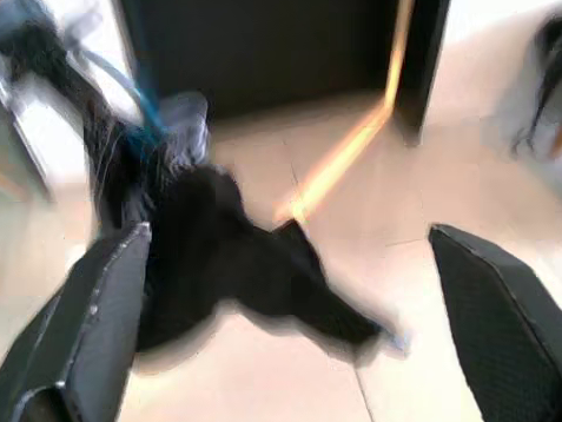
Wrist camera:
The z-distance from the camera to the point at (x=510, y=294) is 83 mm.
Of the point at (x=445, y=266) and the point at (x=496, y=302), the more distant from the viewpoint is the point at (x=445, y=266).
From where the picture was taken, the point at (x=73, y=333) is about 72 mm away.
